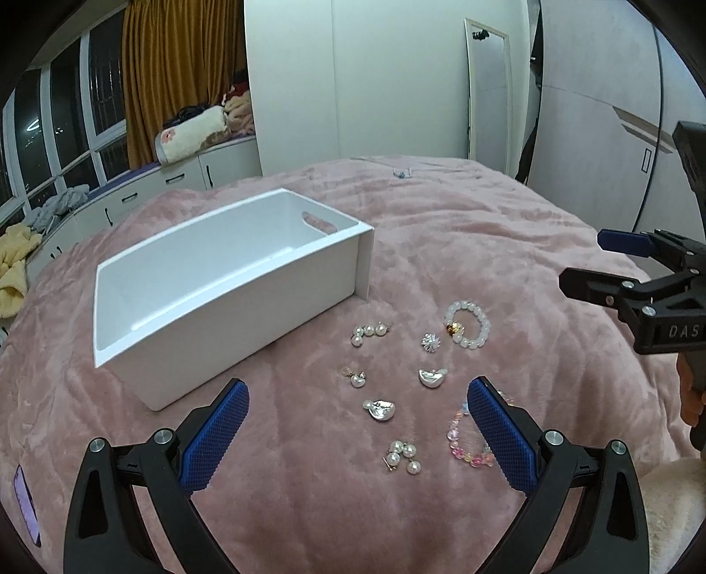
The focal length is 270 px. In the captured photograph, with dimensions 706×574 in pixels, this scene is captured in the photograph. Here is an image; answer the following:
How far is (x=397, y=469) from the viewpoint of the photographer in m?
0.19

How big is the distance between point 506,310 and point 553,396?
0.13 meters

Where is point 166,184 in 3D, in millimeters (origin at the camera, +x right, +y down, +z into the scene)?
(-1130, -717, 1213)

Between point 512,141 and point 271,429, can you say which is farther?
point 512,141

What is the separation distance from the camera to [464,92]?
3.711ft

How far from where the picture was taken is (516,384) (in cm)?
23.9

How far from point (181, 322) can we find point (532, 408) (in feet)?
1.07

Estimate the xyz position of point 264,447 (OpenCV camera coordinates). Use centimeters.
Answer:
(-7.8, 12.2, 19.9)

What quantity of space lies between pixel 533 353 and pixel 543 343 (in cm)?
2.4

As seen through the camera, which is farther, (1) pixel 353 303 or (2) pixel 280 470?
(1) pixel 353 303

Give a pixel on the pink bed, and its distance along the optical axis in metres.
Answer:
(463, 230), 0.442 metres

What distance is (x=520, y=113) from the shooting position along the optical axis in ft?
4.13

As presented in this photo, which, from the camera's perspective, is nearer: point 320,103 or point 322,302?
point 322,302

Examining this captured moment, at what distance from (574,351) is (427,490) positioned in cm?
24.1

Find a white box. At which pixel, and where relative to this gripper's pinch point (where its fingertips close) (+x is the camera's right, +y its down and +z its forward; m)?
[230, 305], offset (-0.103, -0.034, 0.075)

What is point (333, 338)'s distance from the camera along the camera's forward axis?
289mm

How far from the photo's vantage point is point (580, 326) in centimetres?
27.1

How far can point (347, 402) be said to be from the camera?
0.776ft

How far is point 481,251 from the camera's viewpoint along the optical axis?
39.2cm
